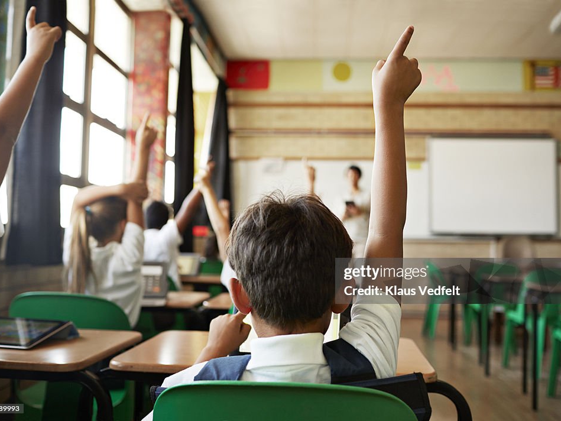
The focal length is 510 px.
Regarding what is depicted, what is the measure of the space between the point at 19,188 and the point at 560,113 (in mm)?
6191

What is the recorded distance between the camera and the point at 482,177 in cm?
623

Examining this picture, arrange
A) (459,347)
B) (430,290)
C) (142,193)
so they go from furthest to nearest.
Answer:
(459,347)
(142,193)
(430,290)

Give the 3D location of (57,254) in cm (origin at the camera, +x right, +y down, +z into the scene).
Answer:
(-114, 22, 258)

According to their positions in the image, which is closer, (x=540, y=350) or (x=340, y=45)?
(x=540, y=350)

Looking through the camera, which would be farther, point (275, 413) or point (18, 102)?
point (18, 102)

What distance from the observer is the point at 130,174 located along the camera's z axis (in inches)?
168

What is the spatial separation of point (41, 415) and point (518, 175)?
19.5ft

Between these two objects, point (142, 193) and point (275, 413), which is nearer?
point (275, 413)

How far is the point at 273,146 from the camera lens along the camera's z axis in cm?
642

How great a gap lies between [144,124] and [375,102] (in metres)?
1.34

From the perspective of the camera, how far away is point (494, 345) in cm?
458

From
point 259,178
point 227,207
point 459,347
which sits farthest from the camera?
point 259,178

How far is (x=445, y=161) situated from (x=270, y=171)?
2157 mm

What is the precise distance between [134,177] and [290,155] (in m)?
4.47

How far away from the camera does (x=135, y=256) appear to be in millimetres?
2083

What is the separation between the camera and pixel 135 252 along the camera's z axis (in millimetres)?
2085

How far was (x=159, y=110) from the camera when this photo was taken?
4448mm

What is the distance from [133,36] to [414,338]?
376 cm

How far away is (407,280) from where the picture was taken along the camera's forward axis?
80cm

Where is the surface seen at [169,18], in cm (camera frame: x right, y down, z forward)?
(-100, -173, 457)

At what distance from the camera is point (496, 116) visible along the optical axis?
6.30 m

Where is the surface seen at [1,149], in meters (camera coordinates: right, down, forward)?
(-0.65, -0.14, 1.18)
